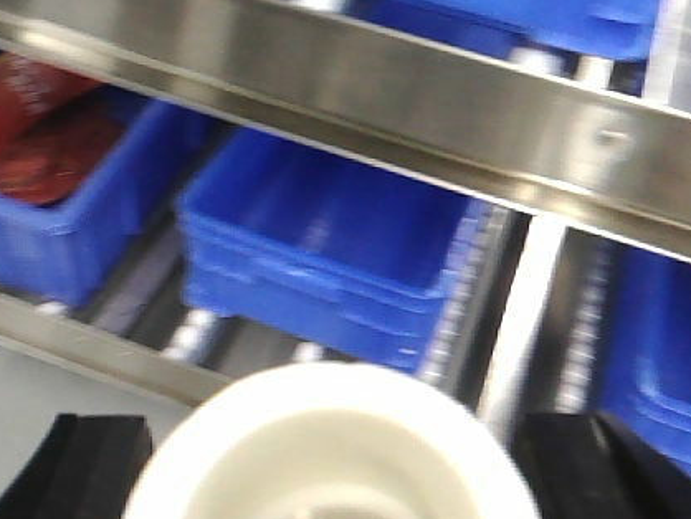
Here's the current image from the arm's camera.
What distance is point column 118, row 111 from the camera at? Around 115.7 cm.
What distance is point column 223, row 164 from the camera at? Around 97.5 cm.
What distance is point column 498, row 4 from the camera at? Around 52.3 cm.
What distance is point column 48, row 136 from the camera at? Around 112.0 cm.
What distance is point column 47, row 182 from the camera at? Around 107.4 cm.
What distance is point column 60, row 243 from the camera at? Around 95.5 cm.
